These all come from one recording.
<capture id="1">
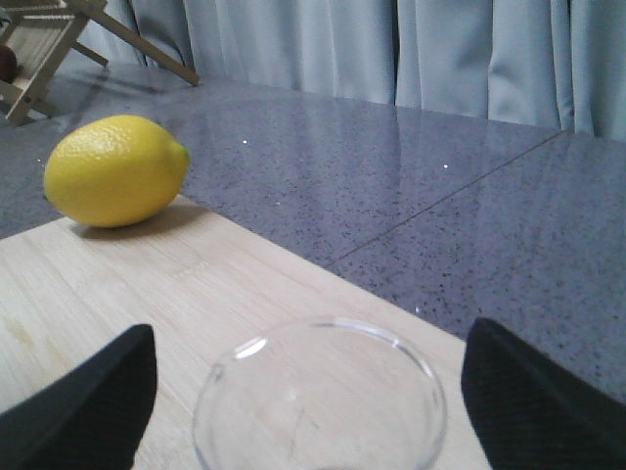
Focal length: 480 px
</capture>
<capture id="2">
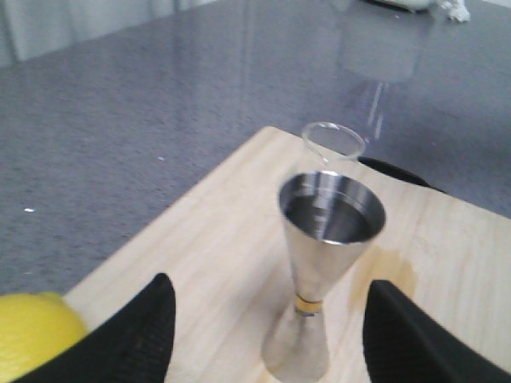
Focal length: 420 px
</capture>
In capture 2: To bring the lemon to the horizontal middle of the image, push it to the right.
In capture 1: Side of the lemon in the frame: left.
